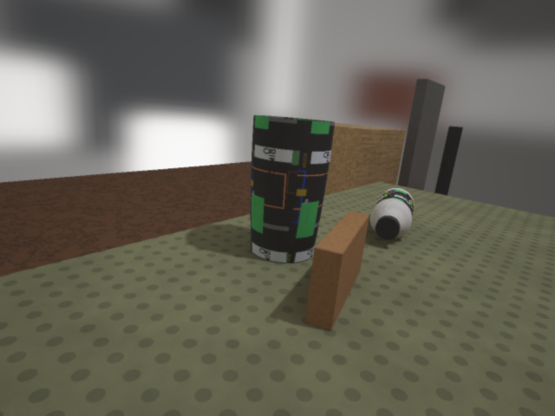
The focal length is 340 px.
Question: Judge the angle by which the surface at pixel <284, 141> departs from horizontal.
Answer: around 89 deg

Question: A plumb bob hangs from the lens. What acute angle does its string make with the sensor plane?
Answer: around 16 deg

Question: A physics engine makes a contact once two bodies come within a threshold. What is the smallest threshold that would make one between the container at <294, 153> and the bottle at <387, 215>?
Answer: around 8.5cm

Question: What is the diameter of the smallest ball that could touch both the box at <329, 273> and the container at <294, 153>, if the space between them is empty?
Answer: around 3.2cm

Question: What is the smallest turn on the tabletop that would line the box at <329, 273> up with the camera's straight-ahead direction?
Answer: around 23 deg

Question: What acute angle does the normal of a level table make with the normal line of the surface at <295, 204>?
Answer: around 88 deg

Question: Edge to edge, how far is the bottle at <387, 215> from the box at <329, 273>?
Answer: around 8.7cm

